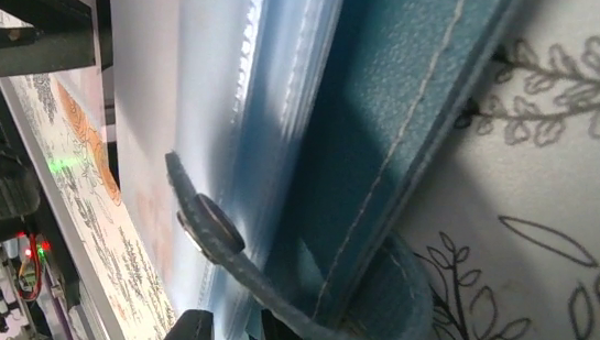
The distance from the camera to the point at 399,321 comes out to 7 cm.
Relative to the camera, the point at 280,101 sits at a depth of 6 cm.
The point at 97,23 sits 11 cm from the camera.
The scene depth at the point at 138,58 is 9 cm.
The actual distance between the point at 200,36 and the point at 138,58 is close to 3 cm.
The depth of the point at 295,177 is 7 cm.
